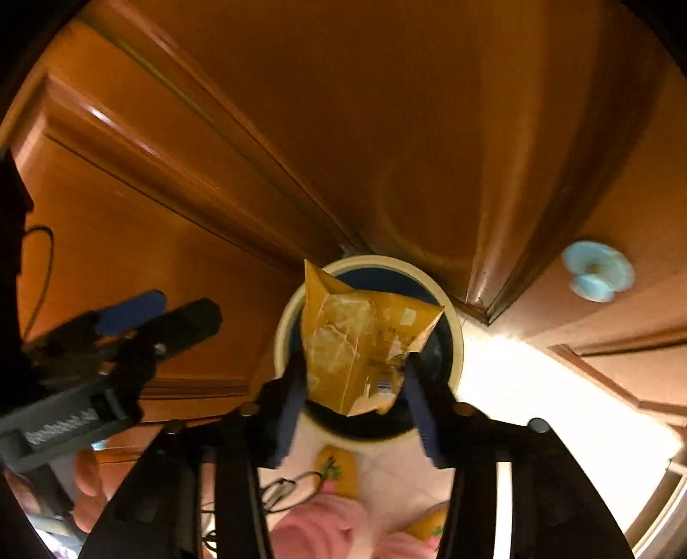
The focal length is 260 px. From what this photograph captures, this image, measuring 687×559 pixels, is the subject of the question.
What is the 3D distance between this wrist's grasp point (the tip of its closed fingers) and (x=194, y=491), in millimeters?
94

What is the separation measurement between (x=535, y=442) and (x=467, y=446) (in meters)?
0.022

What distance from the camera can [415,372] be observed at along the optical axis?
0.104 m

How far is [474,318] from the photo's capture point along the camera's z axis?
442mm

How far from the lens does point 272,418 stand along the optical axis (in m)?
0.073

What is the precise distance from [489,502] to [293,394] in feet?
0.250

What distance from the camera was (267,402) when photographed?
8.2 centimetres

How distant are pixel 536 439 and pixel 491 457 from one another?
0.019m

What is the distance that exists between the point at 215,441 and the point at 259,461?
0.56 inches

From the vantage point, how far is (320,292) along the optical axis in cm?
11.4

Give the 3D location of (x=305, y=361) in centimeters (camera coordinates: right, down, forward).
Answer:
(-2.0, 3.1, 11.7)

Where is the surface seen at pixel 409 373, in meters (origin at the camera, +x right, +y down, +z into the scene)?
(0.025, 0.034, 0.108)

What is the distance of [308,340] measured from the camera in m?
0.116

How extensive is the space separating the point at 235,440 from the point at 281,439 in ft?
0.052

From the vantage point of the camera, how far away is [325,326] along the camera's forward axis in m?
0.114

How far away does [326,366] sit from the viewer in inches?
4.54

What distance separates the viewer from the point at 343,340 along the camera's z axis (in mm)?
114

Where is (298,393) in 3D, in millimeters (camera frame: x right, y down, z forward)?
(-21, 41, 102)
